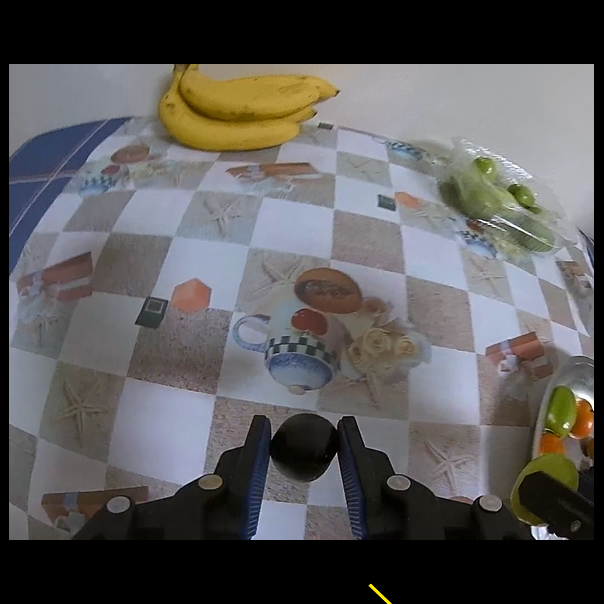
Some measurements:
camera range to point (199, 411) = 6.9 inches.
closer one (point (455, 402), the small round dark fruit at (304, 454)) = The small round dark fruit at (304, 454).
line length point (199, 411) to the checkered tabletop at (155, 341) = 2.3 inches.
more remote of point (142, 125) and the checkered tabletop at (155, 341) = Point (142, 125).
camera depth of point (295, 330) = 8.4 inches.
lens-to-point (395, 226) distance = 11.0 inches.
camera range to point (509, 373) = 8.7 inches.
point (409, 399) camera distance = 7.8 inches.
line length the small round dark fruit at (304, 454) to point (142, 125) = 17.8 inches.
